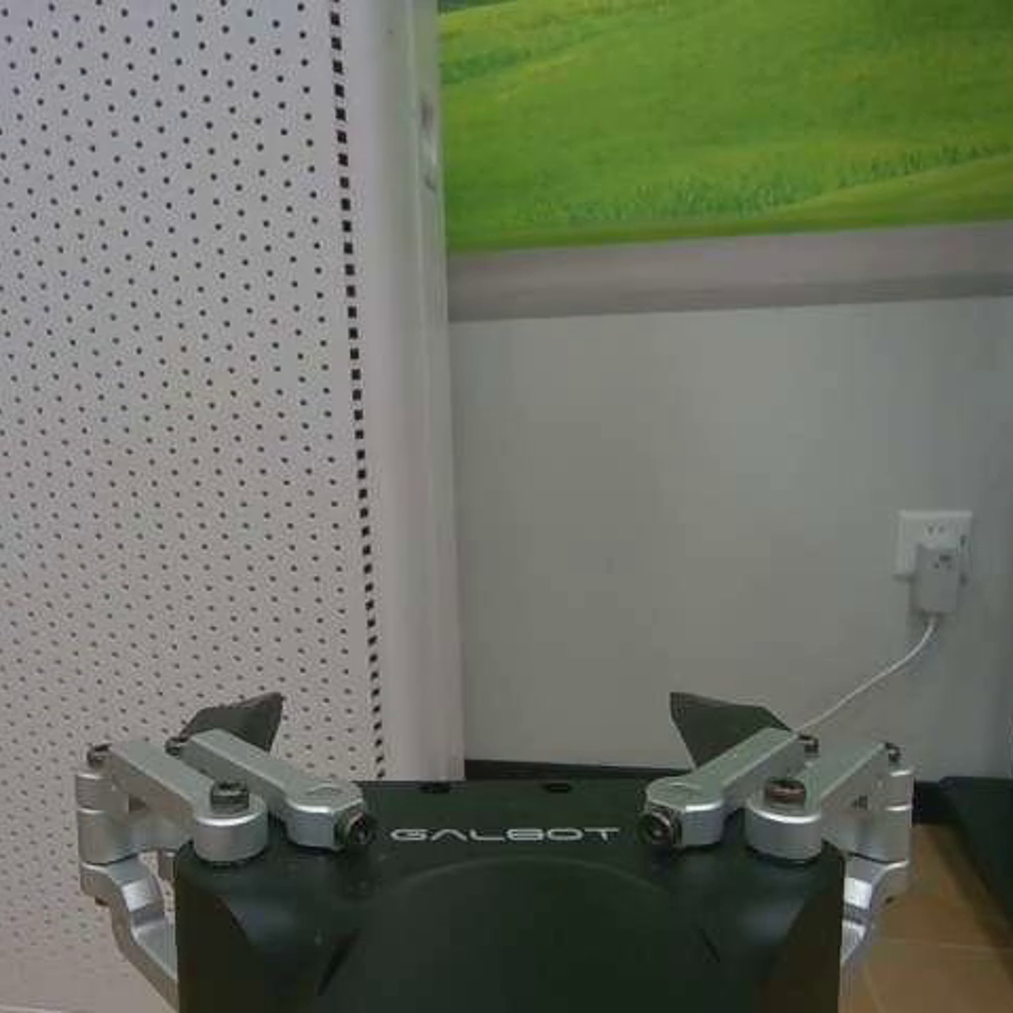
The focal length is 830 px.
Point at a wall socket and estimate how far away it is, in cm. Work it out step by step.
Position in the image: (942, 528)
Edges: (897, 544), (969, 544)
Apparent span = 969 - 897 = 72 px
Real span ~ 8.3 cm
Distance = focal length * real span / apparent span = 830 * 8.3 / 72 = 95.7 cm
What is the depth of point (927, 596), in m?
1.009
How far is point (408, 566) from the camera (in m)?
0.615
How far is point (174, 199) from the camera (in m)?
0.551
